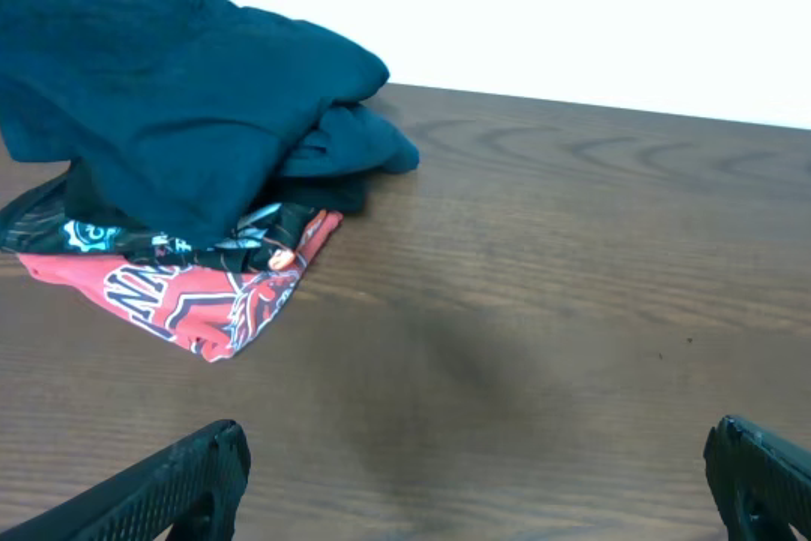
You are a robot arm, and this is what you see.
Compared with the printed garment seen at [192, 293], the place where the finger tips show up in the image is lower.
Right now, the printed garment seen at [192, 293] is 382 mm from the gripper tips.
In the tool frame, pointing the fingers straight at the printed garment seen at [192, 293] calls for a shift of 235 mm to the left and 119 mm down.
